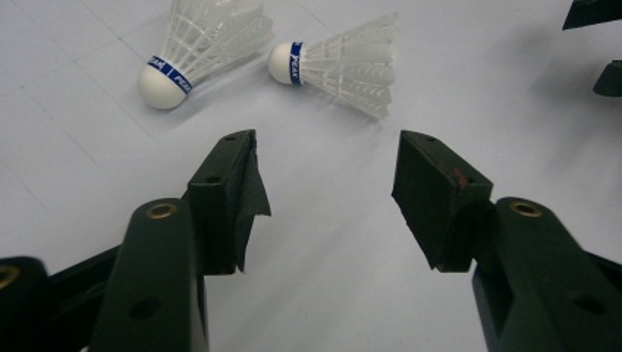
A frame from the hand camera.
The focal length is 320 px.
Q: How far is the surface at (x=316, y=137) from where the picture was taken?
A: The surface at (x=316, y=137) sits about 20cm away.
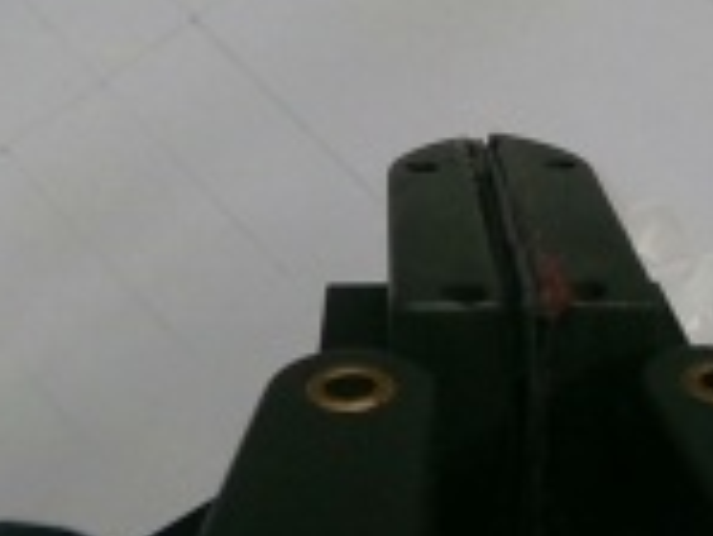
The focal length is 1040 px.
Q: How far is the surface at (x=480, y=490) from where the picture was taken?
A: The surface at (x=480, y=490) sits about 9cm away.
